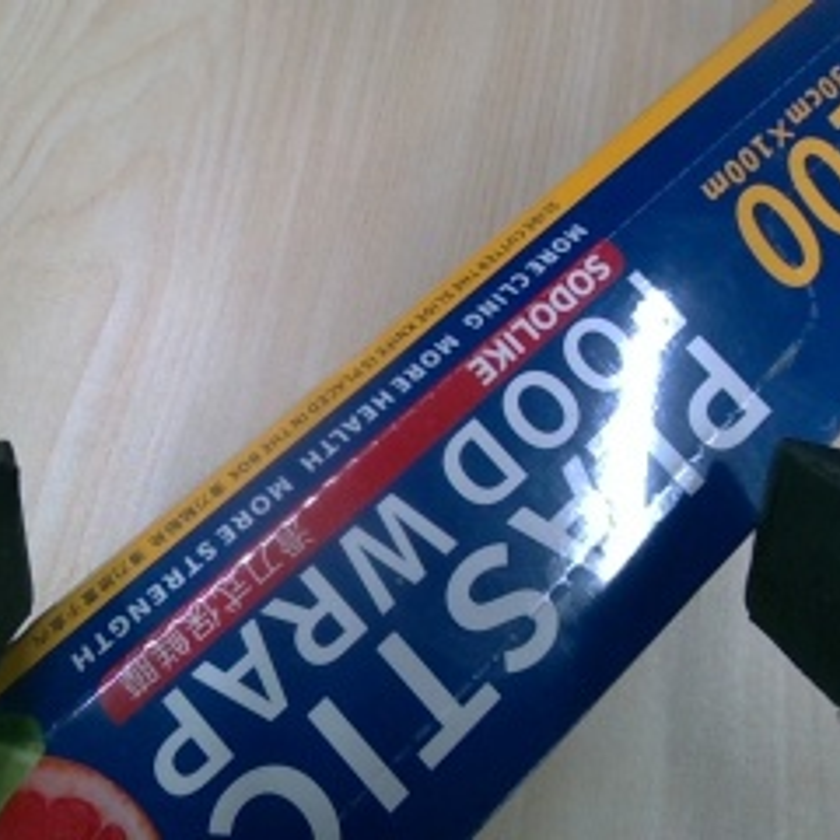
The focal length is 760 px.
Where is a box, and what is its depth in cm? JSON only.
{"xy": [330, 656], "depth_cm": 7.8}
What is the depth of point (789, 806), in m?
0.131
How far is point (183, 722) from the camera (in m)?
0.076
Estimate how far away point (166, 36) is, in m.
0.178
